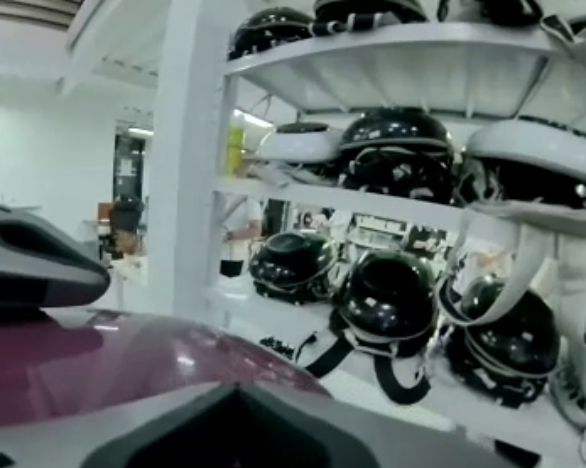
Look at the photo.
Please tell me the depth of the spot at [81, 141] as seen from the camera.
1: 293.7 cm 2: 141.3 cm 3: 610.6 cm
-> 1: 293.7 cm
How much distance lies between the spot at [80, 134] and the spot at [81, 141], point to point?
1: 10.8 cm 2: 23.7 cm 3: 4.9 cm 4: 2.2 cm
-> 1: 10.8 cm
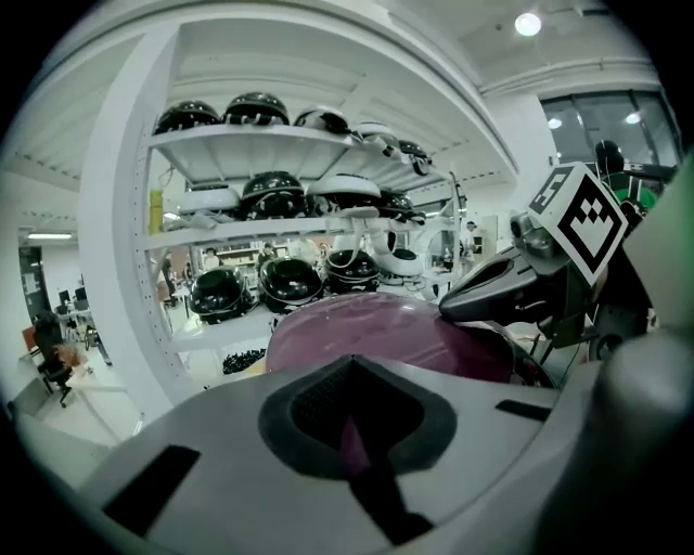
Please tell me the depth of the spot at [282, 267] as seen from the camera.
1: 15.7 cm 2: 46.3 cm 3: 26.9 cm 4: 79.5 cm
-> 4: 79.5 cm
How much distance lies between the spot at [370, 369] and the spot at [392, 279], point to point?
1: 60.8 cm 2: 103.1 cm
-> 2: 103.1 cm
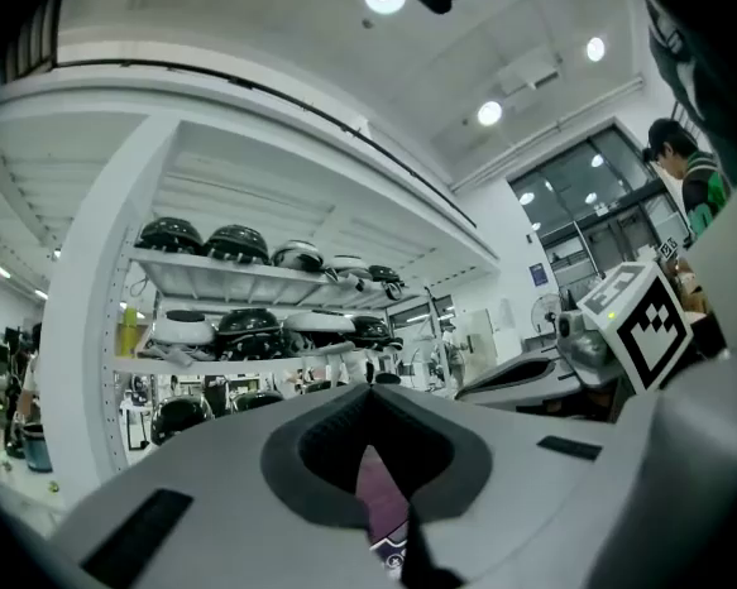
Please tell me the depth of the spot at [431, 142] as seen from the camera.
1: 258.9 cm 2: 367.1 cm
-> 2: 367.1 cm
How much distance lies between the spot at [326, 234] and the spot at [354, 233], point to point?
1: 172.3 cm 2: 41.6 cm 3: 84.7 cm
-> 2: 41.6 cm
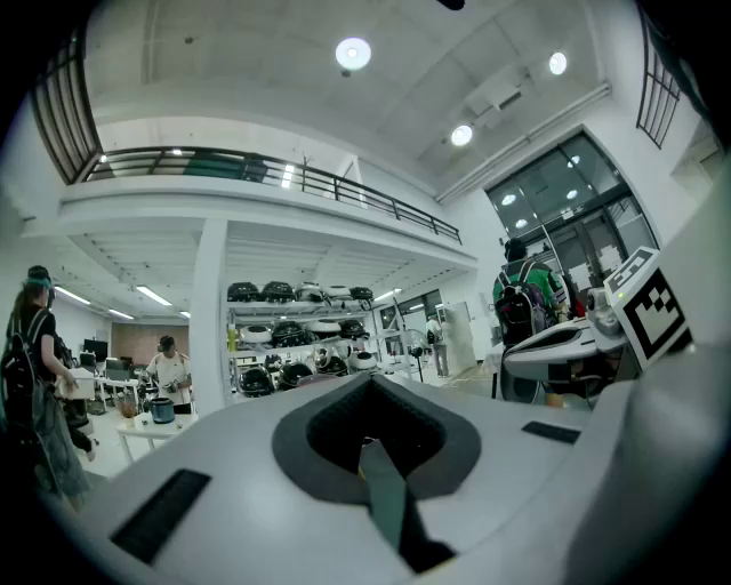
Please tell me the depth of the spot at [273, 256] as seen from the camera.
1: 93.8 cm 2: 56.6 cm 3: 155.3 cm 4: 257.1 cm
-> 4: 257.1 cm
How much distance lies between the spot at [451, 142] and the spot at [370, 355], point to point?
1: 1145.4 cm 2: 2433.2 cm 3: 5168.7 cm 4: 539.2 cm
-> 4: 539.2 cm
